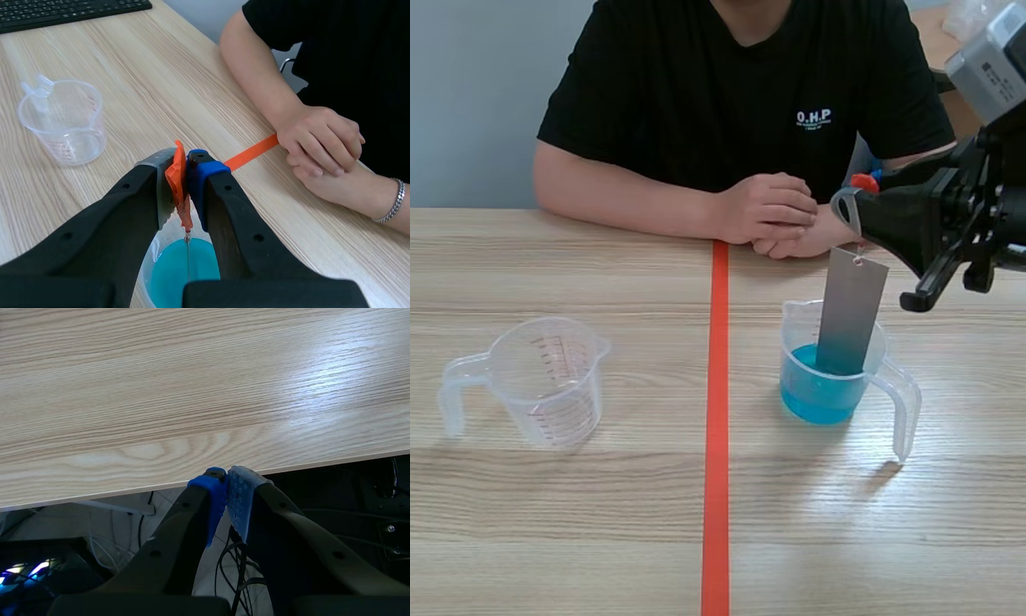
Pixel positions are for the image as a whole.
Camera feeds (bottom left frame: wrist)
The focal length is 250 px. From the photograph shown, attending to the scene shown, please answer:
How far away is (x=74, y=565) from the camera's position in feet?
2.65

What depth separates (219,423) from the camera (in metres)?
0.20

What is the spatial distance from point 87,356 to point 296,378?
18.5 centimetres

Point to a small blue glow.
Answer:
[2, 579]

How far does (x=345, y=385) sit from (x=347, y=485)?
240 millimetres

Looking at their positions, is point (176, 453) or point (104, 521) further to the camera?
point (104, 521)

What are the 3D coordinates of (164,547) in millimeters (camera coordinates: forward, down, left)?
(68, 22, 11)

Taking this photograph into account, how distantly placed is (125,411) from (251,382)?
0.347ft

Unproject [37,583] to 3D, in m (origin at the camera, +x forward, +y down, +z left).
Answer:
(0.743, 0.344, 0.505)

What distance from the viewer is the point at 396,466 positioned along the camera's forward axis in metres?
0.37

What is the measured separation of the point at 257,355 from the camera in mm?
208

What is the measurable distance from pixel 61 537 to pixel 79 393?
916 millimetres

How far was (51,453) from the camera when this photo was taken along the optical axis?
20.8cm

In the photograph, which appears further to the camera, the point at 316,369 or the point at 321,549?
the point at 316,369

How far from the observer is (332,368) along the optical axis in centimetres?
19.7

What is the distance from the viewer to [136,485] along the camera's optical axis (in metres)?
0.19

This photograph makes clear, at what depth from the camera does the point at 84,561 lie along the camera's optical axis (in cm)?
80.8

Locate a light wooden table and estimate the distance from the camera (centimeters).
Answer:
(192, 385), 20.8 centimeters

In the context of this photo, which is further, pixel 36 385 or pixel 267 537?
pixel 36 385
